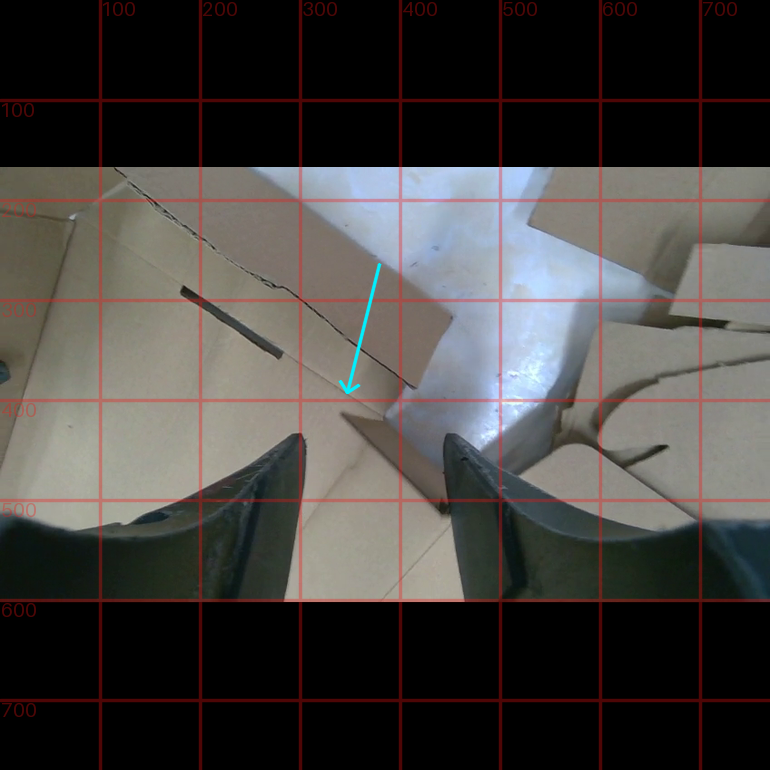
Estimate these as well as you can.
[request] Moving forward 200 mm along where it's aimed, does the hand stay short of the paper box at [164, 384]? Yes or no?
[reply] No
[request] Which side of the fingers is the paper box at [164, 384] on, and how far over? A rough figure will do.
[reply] Left: 122 mm
